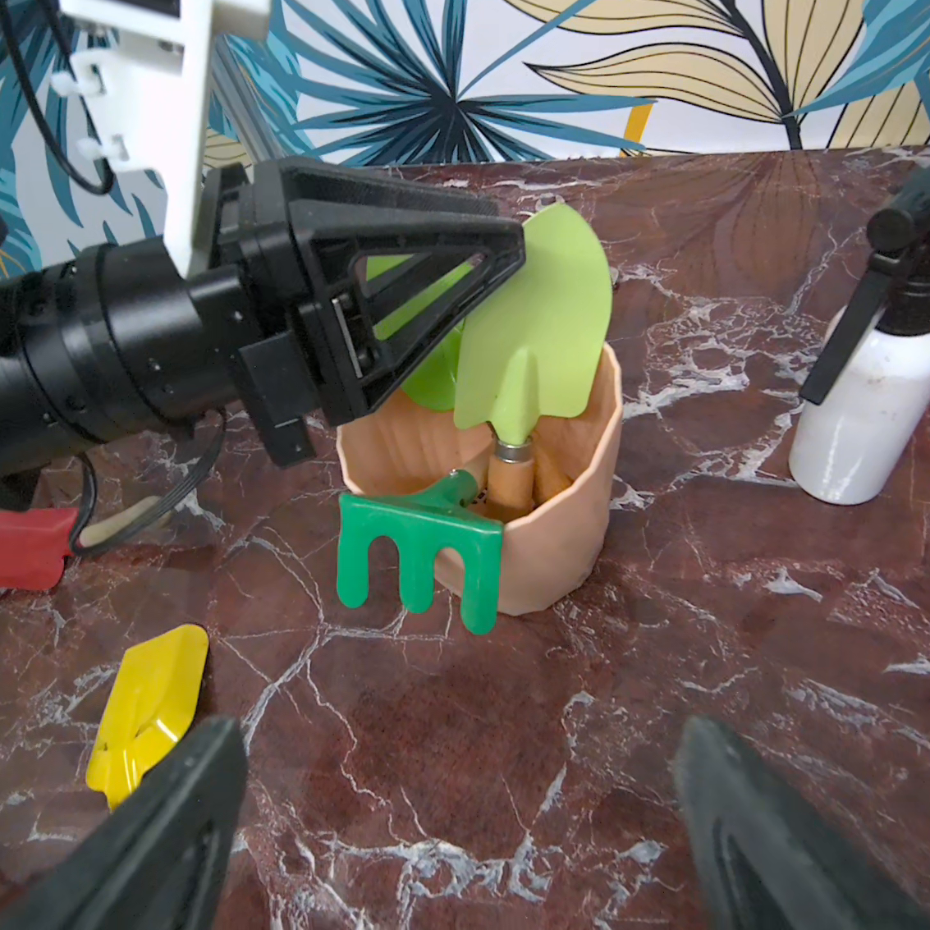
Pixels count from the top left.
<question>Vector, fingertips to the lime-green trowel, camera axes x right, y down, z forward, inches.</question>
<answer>(1.3, -3.8, 5.9)</answer>
